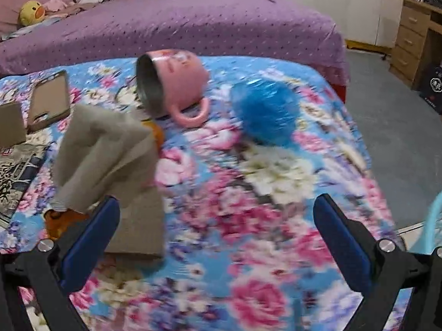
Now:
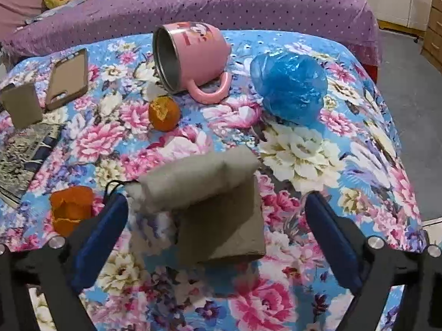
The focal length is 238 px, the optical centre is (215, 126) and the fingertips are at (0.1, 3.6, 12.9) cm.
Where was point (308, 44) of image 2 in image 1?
[280, 69]
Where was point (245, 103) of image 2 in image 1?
[225, 126]
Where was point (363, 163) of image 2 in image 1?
[335, 176]
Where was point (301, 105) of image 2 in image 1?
[277, 127]
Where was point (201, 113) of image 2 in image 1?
[184, 136]
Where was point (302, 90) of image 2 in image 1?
[277, 114]
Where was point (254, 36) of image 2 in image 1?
[229, 62]
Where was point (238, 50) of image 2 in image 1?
[215, 76]
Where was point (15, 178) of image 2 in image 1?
[3, 197]
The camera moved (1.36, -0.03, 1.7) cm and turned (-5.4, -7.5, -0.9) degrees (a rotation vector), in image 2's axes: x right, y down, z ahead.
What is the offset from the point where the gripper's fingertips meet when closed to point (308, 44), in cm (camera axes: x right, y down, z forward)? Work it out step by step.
Match in image 1: (280, 69)
Lens distortion: too large to triangulate
Depth ≈ 30.3 cm
Right of the camera ≈ 13.2 cm
Down from the camera ≈ -11.6 cm
Offset = (right, down, depth) - fingertips = (13.2, -11.6, 30.3) - (0.1, 3.6, 12.9) = (13.1, -15.2, 17.4) cm
Between the fingers? no
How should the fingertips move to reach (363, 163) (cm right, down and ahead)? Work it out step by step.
Match in image 1: (335, 176)
Lens distortion: too large to triangulate
Depth ≈ 15.3 cm
Right of the camera ≈ 11.2 cm
Down from the camera ≈ 2.8 cm
Offset = (right, down, depth) - fingertips = (11.2, 2.8, 15.3) - (0.1, 3.6, 12.9) = (11.1, -0.8, 2.4) cm
Between the fingers? no
